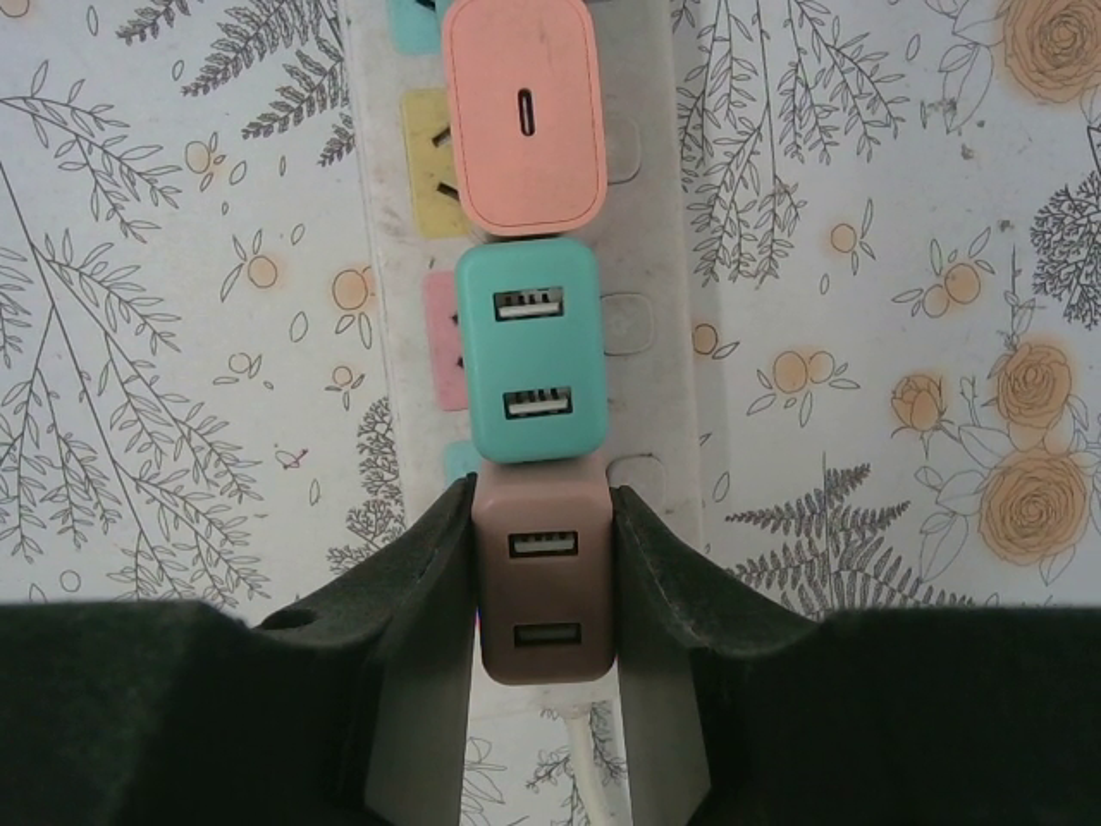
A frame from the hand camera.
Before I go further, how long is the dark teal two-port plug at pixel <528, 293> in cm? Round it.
About 4 cm.
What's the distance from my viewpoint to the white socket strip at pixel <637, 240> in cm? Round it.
About 17 cm.
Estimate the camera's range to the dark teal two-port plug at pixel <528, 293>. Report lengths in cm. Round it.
About 12 cm.
